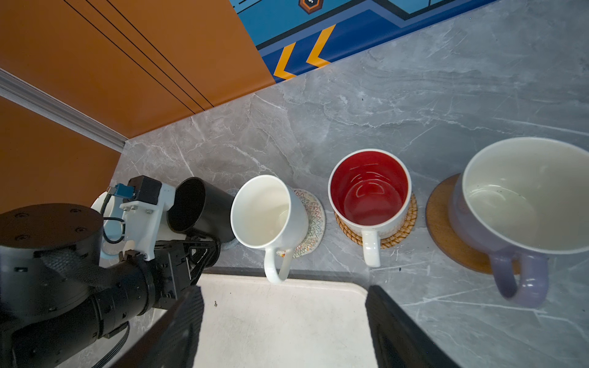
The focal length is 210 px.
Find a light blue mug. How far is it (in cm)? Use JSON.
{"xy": [518, 206], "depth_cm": 21.6}
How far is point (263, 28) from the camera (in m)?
0.407
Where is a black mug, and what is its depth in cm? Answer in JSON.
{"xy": [199, 223], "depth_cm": 28.9}
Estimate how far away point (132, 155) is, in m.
0.650
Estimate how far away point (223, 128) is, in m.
0.506
